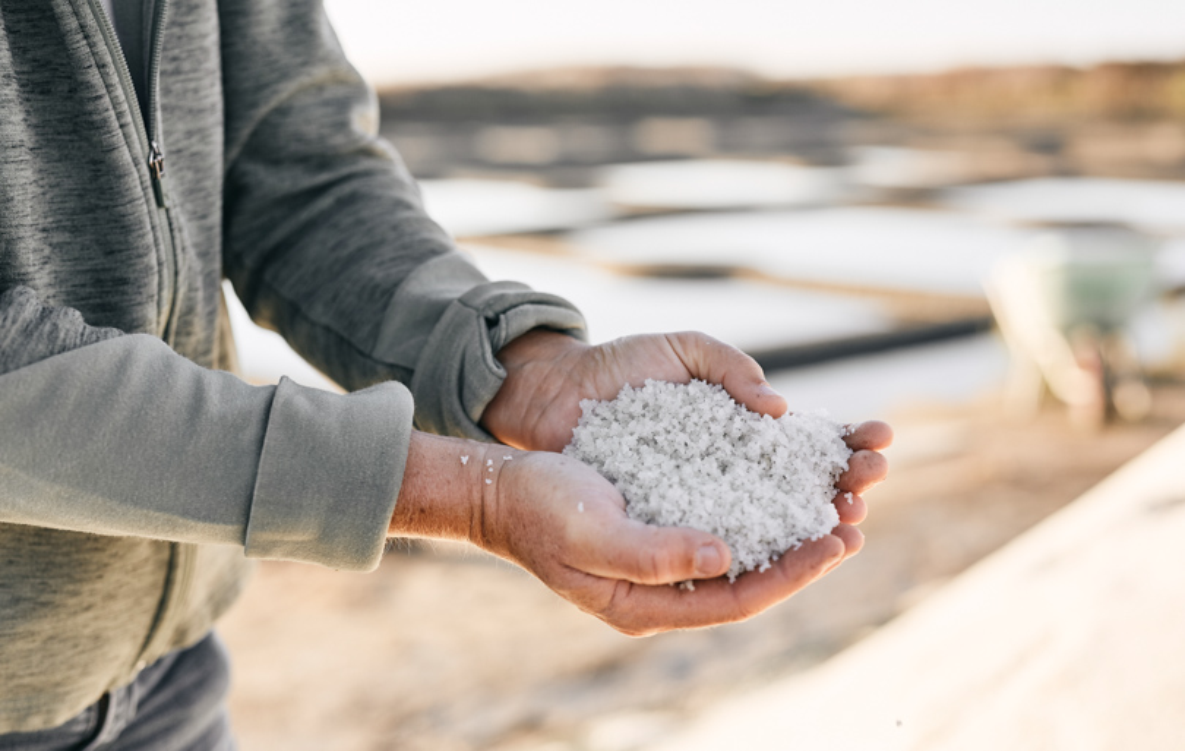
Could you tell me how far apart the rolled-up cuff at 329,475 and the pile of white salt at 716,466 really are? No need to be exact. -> ~24 cm
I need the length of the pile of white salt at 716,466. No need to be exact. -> ~14 cm
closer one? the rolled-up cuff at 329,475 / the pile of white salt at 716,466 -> the rolled-up cuff
